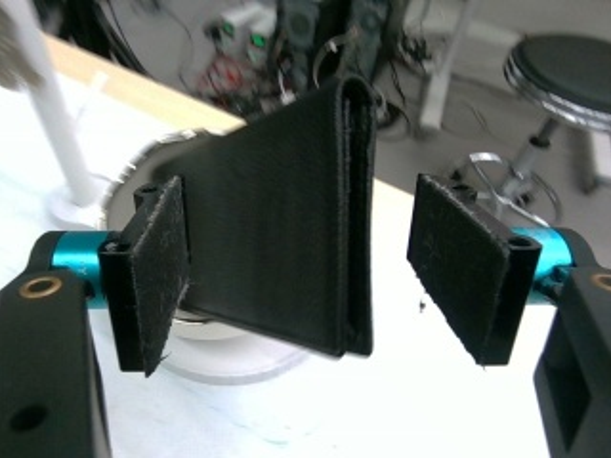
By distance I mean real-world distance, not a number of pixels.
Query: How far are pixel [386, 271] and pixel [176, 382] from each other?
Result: 18.5cm
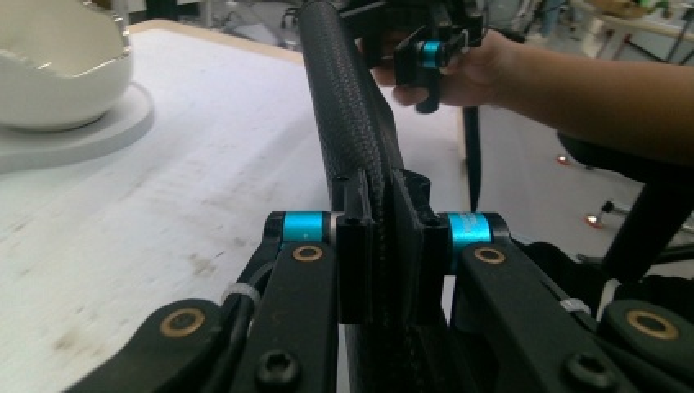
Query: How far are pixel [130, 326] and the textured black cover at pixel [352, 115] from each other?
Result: 16.5cm
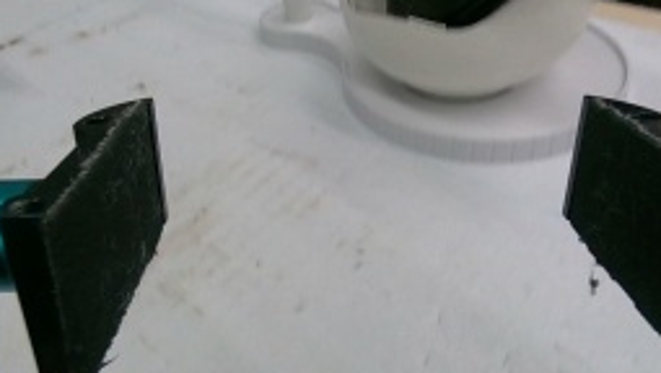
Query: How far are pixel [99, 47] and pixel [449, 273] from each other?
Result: 33.8cm
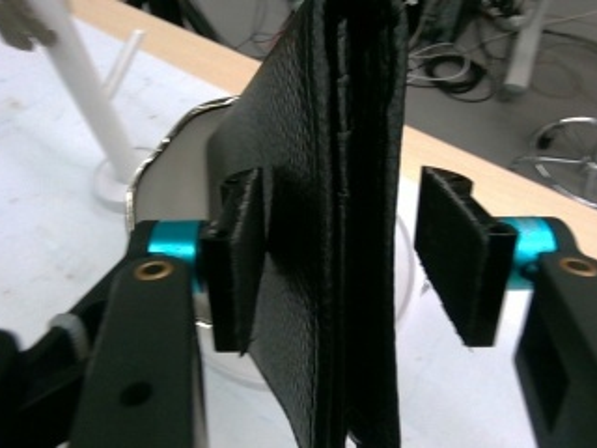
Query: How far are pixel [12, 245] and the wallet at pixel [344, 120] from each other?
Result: 30.6cm
